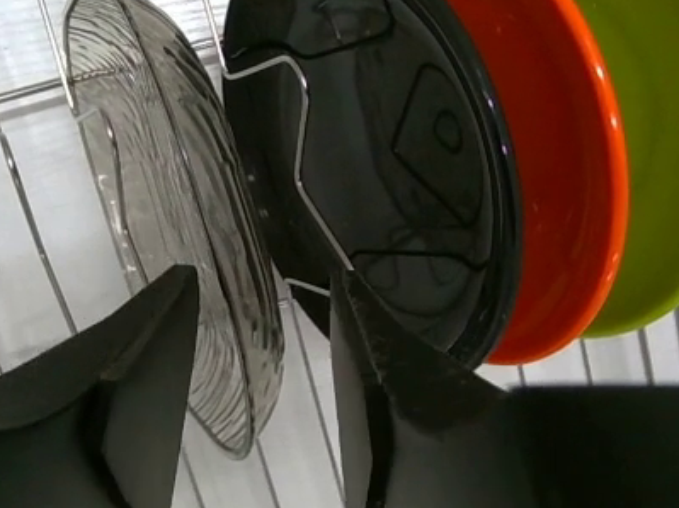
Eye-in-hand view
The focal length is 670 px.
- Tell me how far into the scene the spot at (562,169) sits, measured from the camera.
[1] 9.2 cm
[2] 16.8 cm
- [2]
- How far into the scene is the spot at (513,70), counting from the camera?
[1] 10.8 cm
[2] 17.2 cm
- [2]
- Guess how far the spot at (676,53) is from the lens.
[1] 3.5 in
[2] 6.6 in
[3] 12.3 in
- [2]
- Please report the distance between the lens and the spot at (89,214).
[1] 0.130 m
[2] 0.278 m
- [2]
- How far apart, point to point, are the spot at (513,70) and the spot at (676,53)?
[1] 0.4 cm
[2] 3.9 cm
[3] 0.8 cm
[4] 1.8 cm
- [2]
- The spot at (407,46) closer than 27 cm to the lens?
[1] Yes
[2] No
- [1]
